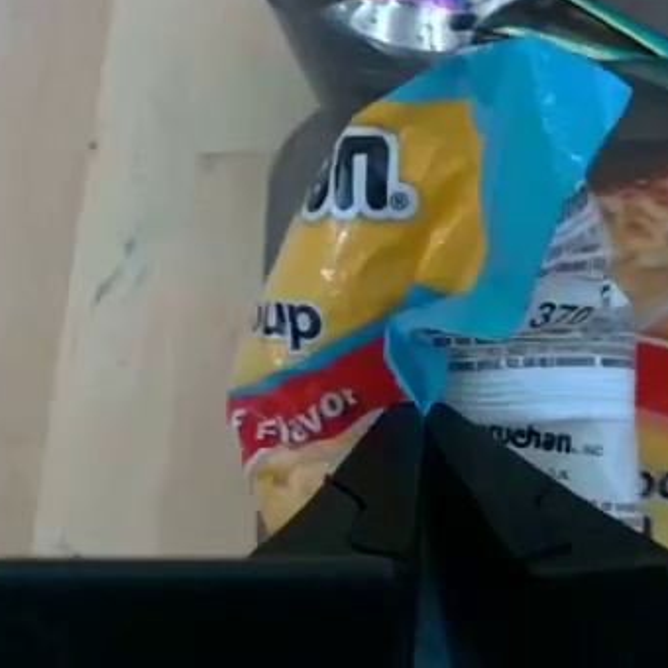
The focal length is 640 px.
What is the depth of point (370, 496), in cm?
7.0
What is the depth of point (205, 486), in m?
0.220
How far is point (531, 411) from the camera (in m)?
0.108
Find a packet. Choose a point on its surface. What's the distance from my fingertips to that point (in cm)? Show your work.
Where the fingertips would meet: pixel (416, 425), depth ≈ 10.9 cm
Packet: pixel (450, 177), depth ≈ 10.9 cm
Ahead = object depth - fingertip depth = 10.9 - 10.9 = 0.0 cm
Right of the fingertips ≈ 0.6 cm
Down from the fingertips ≈ -4.2 cm
Straight-line distance = sqrt(ahead^2 + right^2 + down^2) = sqrt(0.0^2 + 0.6^2 + (-4.2)^2) = 4.2 cm
